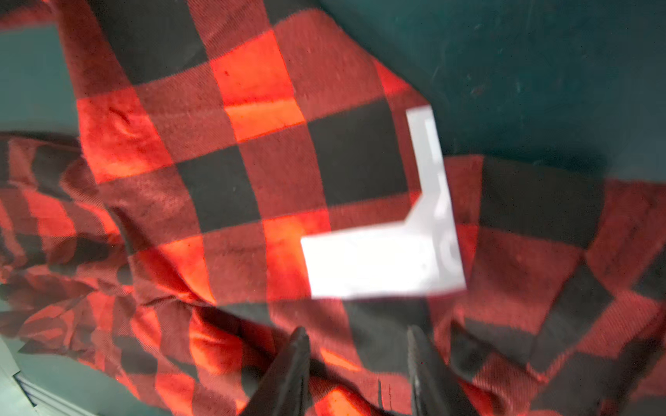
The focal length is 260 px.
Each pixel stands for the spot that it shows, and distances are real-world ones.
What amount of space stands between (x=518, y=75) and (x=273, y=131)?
10.6cm

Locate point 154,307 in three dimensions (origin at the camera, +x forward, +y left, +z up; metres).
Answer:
(0.200, 0.127, -0.066)

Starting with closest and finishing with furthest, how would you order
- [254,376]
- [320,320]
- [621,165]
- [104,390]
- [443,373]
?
[443,373] < [621,165] < [320,320] < [254,376] < [104,390]

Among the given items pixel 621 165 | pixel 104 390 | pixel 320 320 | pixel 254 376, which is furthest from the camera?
pixel 104 390

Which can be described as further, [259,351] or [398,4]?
[259,351]

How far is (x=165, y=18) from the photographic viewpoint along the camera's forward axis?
124mm

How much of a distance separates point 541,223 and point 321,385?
0.546 feet

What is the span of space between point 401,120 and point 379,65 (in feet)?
0.078

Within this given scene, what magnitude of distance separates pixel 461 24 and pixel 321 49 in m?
0.057

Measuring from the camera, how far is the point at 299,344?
86mm

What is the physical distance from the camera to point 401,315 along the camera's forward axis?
0.392 feet

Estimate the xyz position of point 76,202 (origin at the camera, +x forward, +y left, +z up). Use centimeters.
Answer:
(20.8, 19.2, 0.5)

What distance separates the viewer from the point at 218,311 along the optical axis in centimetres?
18.8

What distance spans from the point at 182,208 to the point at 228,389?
0.117m

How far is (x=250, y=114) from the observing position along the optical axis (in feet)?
0.420

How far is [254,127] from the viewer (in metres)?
0.129

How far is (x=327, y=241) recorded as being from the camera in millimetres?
128

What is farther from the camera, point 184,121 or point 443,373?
point 184,121

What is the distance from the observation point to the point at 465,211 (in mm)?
106

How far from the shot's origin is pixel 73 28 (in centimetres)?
12.9

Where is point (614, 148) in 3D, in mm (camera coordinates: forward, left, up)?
(90, -105, 21)
